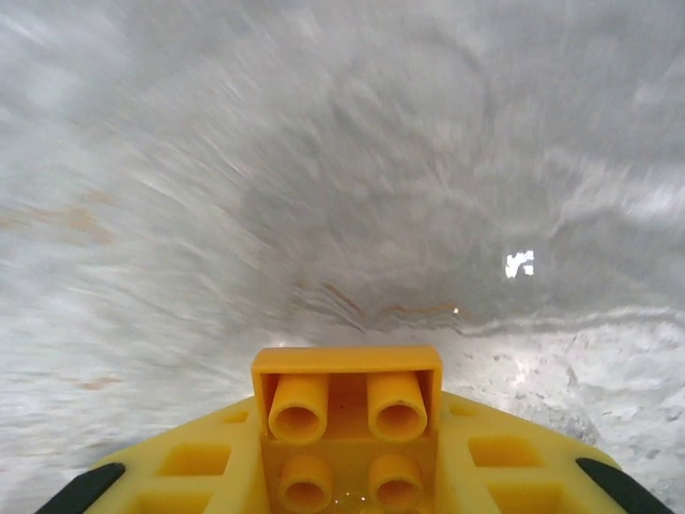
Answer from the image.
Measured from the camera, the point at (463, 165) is 4.1 in away.
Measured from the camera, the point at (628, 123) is 3.9 in away.
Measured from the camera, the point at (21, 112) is 4.1 in away.
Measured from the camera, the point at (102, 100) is 4.0 in away.
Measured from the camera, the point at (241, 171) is 4.1 in away.
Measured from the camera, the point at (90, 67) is 3.9 in away.
